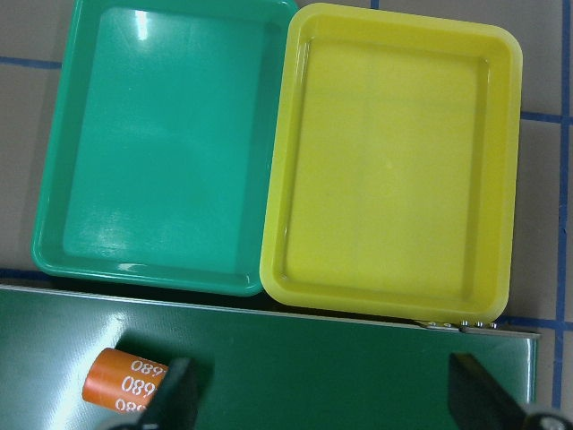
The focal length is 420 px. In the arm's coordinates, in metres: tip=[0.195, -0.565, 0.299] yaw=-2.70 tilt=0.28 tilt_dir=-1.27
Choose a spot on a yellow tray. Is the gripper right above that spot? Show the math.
Yellow tray: pixel (389, 223)
Where the gripper would land: (293, 317)
Offset right in the picture ≈ 0.110 m
Offset up in the picture ≈ 0.095 m
Picture right, in the arm's axes = (cos(yaw), sin(yaw)) = (cos(-2.70), sin(-2.70)) = (-0.904, -0.427)
Picture up, in the arm's axes = (-sin(yaw), cos(yaw)) = (0.427, -0.904)
Move = offset right · picture right + offset up · picture up = 0.110 · (-0.904, -0.427) + 0.095 · (0.427, -0.904) = (-0.059, -0.133) m
Goal = tip + move = (0.195, -0.565) + (-0.059, -0.133) = (0.136, -0.698) m
Length of the move = √((-0.059)² + (-0.133)²) = 0.145 m
Lined up (within 0.02 m)? 0.145 ≥ 0.02, so no
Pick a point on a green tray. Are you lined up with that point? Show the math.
Green tray: pixel (156, 183)
Where the gripper would land: (293, 317)
Offset right in the picture ≈ -0.147 m
Offset up in the picture ≈ 0.143 m
Picture right, in the arm's axes = (cos(yaw), sin(yaw)) = (cos(-2.70), sin(-2.70)) = (-0.904, -0.427)
Picture up, in the arm's axes = (-sin(yaw), cos(yaw)) = (0.427, -0.904)
Move = offset right · picture right + offset up · picture up = -0.147 · (-0.904, -0.427) + 0.143 · (0.427, -0.904) = (0.194, -0.067) m
Goal = tip + move = (0.195, -0.565) + (0.194, -0.067) = (0.389, -0.632) m
Length of the move = √(0.194² + (-0.067)²) = 0.205 m
Lined up (within 0.02 m)? 0.205 ≥ 0.02, so no
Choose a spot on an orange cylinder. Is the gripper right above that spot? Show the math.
Orange cylinder: pixel (122, 382)
Where the gripper would land: (293, 317)
Offset right in the picture ≈ -0.149 m
Offset up in the picture ≈ -0.050 m
Picture right, in the arm's axes = (cos(yaw), sin(yaw)) = (cos(-2.70), sin(-2.70)) = (-0.904, -0.427)
Picture up, in the arm's axes = (-sin(yaw), cos(yaw)) = (0.427, -0.904)
Move = offset right · picture right + offset up · picture up = -0.149 · (-0.904, -0.427) + (-0.050) · (0.427, -0.904) = (0.113, 0.109) m
Goal = tip + move = (0.195, -0.565) + (0.113, 0.109) = (0.308, -0.456) m
Length of the move = √(0.113² + 0.109²) = 0.157 m
Lined up (within 0.02 m)? 0.157 ≥ 0.02, so no
